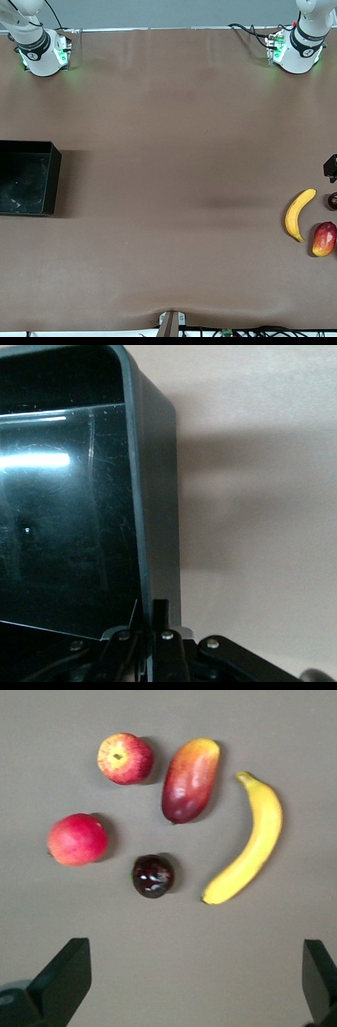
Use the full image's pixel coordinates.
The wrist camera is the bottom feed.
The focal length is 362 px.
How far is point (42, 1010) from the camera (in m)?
0.11
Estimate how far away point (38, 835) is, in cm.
57.0
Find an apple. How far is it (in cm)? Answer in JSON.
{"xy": [124, 759], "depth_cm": 47.2}
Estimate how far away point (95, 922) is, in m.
0.57
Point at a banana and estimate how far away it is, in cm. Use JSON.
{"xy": [250, 841], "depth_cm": 48.1}
